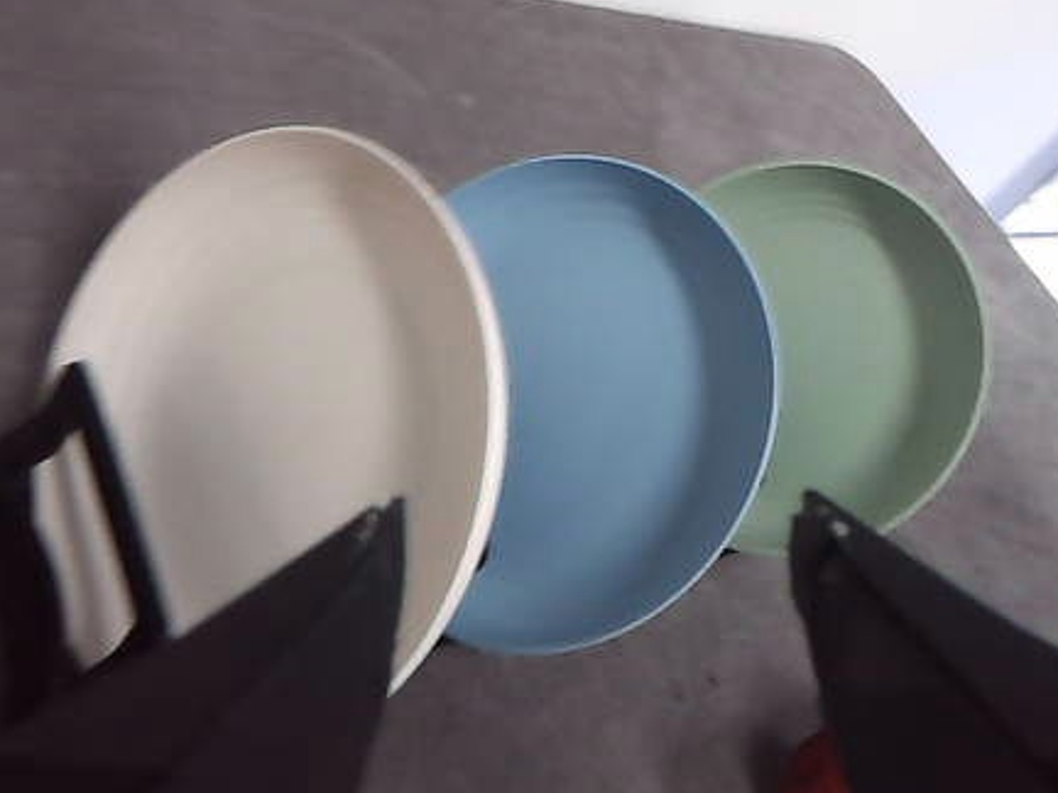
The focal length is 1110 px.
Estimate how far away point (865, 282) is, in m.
0.553
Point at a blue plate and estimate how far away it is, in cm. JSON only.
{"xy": [628, 299], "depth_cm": 45.6}
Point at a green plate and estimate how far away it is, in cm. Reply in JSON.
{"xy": [868, 282], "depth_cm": 55.3}
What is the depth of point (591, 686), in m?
0.495
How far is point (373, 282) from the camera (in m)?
0.369
